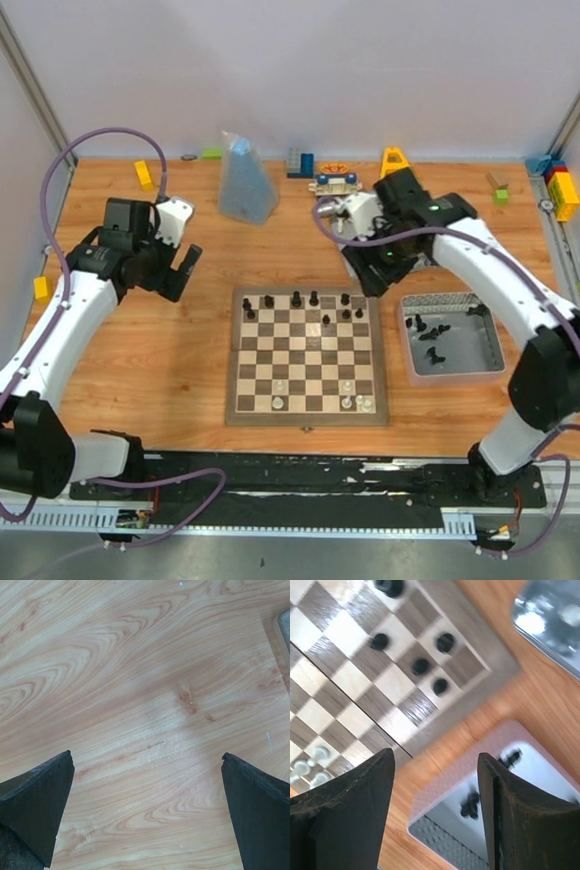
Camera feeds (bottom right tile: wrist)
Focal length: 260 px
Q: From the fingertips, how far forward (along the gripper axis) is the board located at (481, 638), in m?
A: 0.121
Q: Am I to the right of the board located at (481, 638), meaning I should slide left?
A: nope
